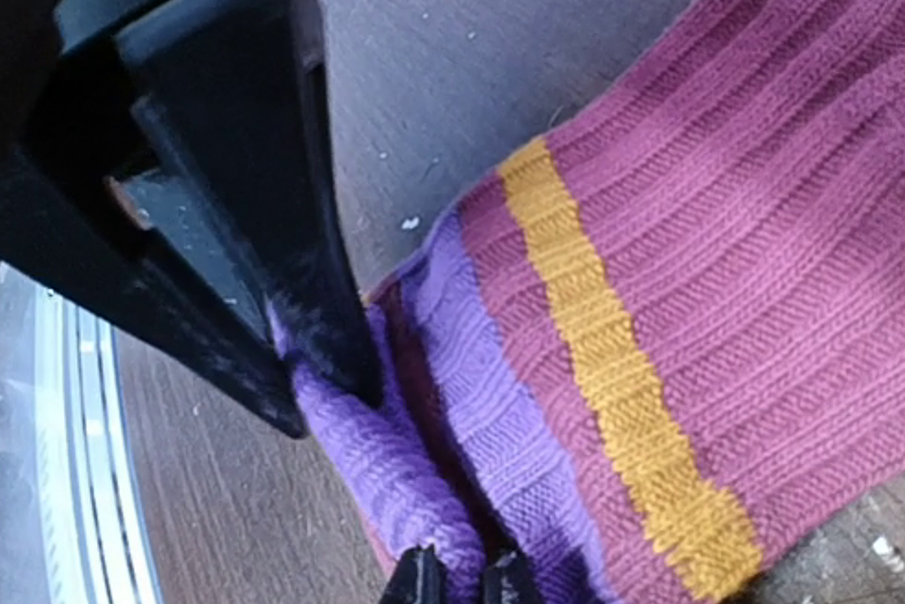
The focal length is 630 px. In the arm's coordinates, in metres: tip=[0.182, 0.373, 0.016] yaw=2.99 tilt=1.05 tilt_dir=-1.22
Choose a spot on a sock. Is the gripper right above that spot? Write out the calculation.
Sock: at (734, 293)
Going straight down, the gripper lands at: (490, 570)
Gap right in the image ≈ 0.050 m
Gap up in the image ≈ 0.036 m
Image right, in the arm's axes = (cos(yaw), sin(yaw)) = (cos(2.99), sin(2.99)) = (-0.989, 0.151)
Image up, in the arm's axes = (-sin(yaw), cos(yaw)) = (-0.151, -0.989)
Move = gap right × image right + gap up × image up = 0.050 × (-0.989, 0.151) + 0.036 × (-0.151, -0.989) = (-0.055, -0.028) m
New position = tip + move = (0.182, 0.373) + (-0.055, -0.028) = (0.127, 0.345) m
Length of the move = √((-0.055)² + (-0.028)²) = 0.062 m
Lined up (within 0.02 m)? 0.062 ≥ 0.02, so no
